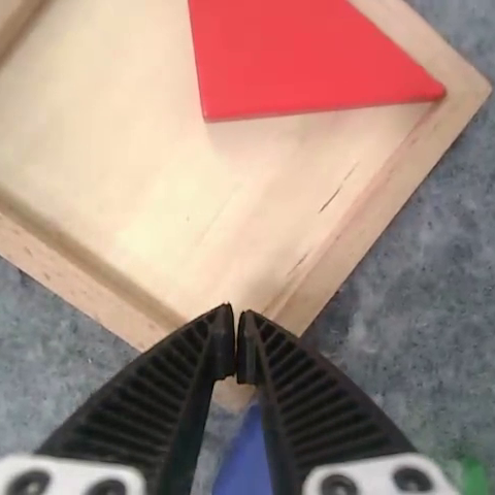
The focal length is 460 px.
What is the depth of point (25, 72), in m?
0.13
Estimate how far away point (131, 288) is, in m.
0.14
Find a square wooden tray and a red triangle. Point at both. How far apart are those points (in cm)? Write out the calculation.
Square wooden tray: at (78, 160), depth: about 13.1 cm
Red triangle: at (273, 57), depth: about 12.6 cm
Difference in the image plane: about 6.1 cm
Depth difference = 13.1 - 12.6 = 0.5 cm
Straight-line distance = sqrt(difference in the image plane^2 + depth difference^2) = sqrt(6.1^2 + 0.5^2) = 6.1 cm
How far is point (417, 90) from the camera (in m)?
0.13
